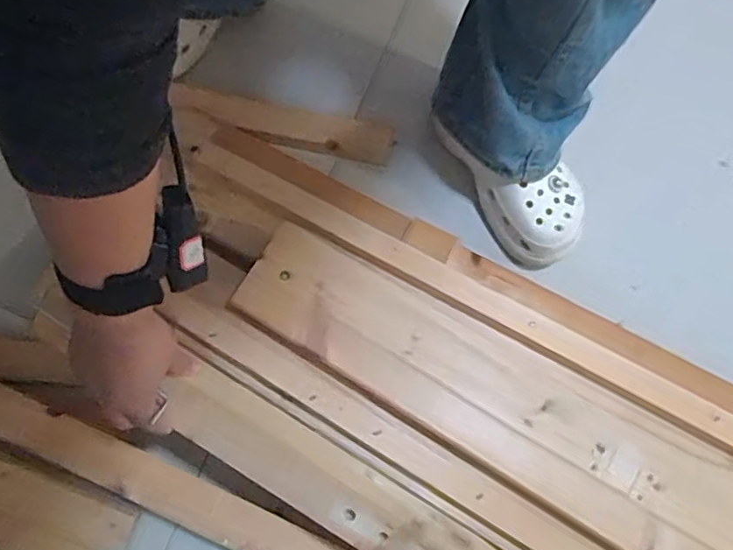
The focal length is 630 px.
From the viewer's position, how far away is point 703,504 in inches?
22.90

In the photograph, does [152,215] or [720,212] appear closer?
[152,215]

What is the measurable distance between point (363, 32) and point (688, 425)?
624 millimetres

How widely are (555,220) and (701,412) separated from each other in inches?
8.97

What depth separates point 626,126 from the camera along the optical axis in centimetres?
117.3

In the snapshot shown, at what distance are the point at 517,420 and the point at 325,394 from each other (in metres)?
0.170

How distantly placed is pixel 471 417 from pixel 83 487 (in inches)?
14.59

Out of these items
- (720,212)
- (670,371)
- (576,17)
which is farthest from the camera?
(720,212)

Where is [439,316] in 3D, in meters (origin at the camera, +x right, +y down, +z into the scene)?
(0.065, 0.039, 0.603)

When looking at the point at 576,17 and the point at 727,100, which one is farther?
the point at 727,100

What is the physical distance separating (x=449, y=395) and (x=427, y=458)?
0.060 m

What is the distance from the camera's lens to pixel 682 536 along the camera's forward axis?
567mm

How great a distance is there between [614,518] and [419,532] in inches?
6.76

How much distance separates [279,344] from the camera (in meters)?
0.582

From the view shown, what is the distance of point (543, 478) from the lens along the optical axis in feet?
1.857

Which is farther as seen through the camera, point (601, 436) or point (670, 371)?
point (670, 371)

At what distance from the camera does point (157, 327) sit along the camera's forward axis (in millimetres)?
453

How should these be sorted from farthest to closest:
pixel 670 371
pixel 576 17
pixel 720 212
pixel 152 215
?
1. pixel 720 212
2. pixel 670 371
3. pixel 576 17
4. pixel 152 215

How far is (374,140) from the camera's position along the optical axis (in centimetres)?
76.1

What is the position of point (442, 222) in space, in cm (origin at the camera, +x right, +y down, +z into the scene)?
(8.6, -6.2, 75.5)

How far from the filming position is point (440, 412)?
57.5 cm

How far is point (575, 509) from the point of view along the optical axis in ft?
1.844

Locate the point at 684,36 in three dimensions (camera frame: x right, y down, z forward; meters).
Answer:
(0.521, -0.397, 1.135)
